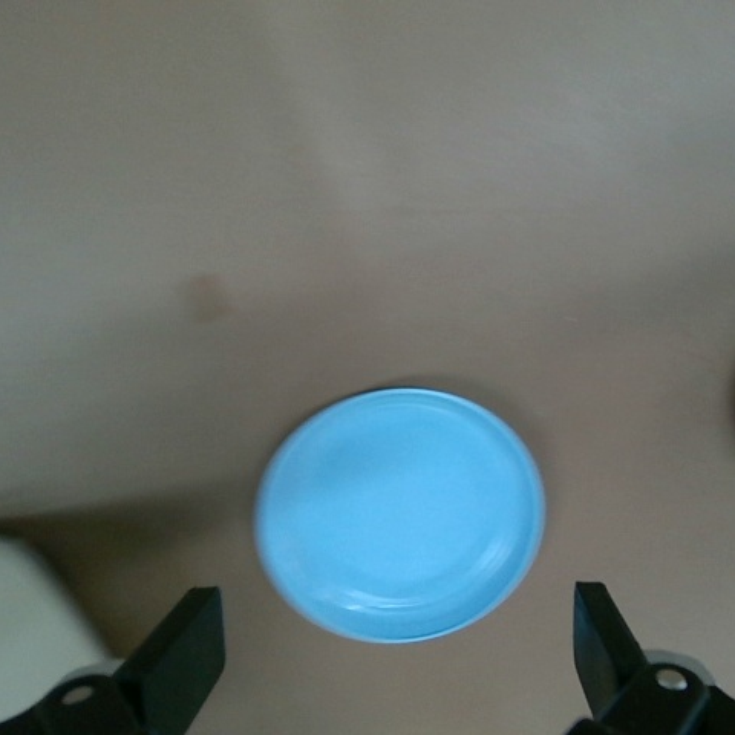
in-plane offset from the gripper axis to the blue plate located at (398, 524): Left 0.8 in, down 2.8 in.
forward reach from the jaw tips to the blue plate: 10.5 in.
